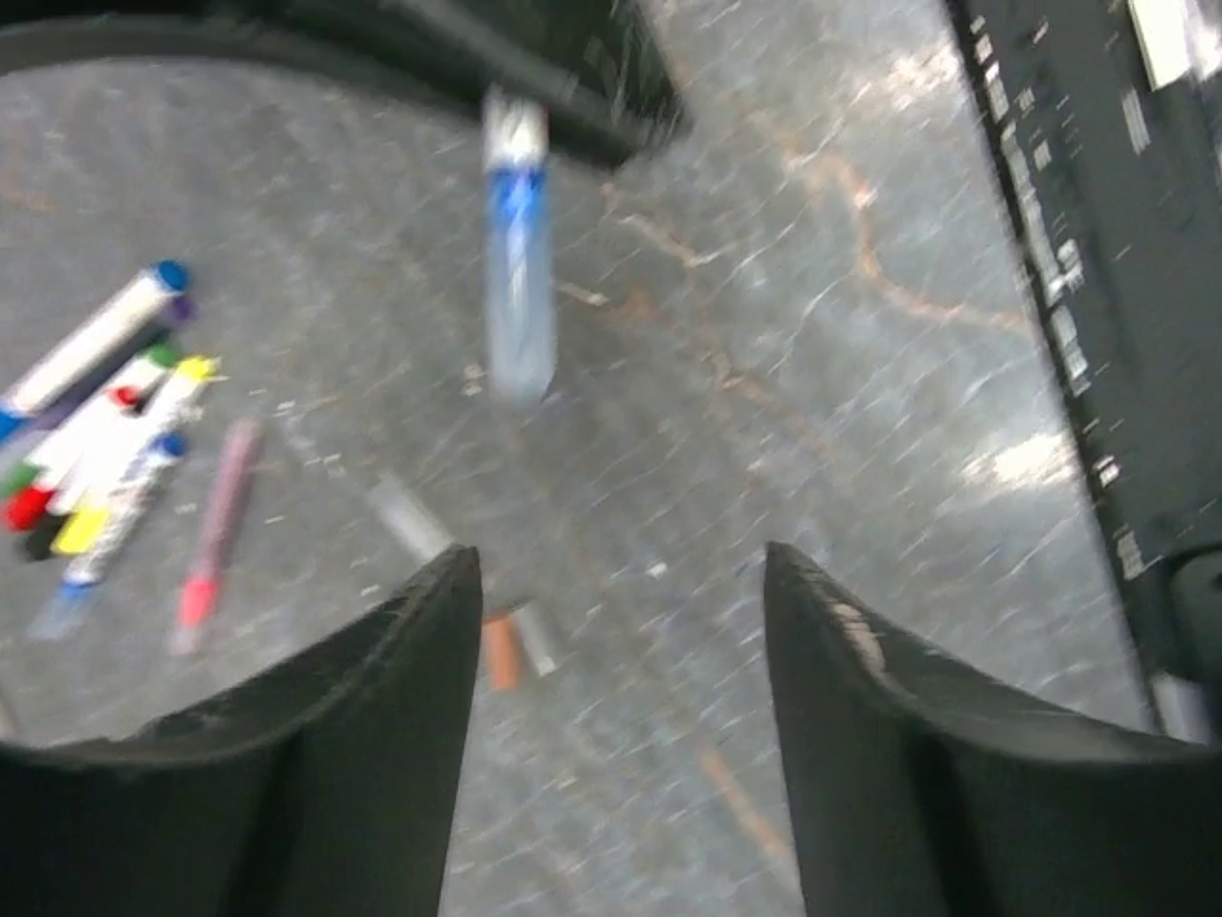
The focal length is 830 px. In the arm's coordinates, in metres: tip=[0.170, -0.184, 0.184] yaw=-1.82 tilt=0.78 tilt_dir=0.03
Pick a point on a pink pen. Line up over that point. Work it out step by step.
Pink pen: at (199, 593)
Spot straight below the gripper: (745, 444)
Gap right in the picture ≈ -0.253 m
Gap up in the picture ≈ -0.077 m
Picture right, in the arm's axes = (cos(yaw), sin(yaw)) = (cos(-1.82), sin(-1.82)) = (-0.247, -0.969)
Picture up, in the arm's axes = (-sin(yaw), cos(yaw)) = (0.969, -0.247)
Move = gap right * picture right + gap up * picture up = -0.253 * (-0.247, -0.969) + (-0.077) * (0.969, -0.247) = (-0.012, 0.264) m
Goal = tip + move = (0.170, -0.184) + (-0.012, 0.264) = (0.158, 0.080) m
Distance to move = sqrt((-0.012)^2 + 0.264^2) = 0.264 m
Lined up before moving (within 0.02 m)? 0.264 >= 0.02, so no
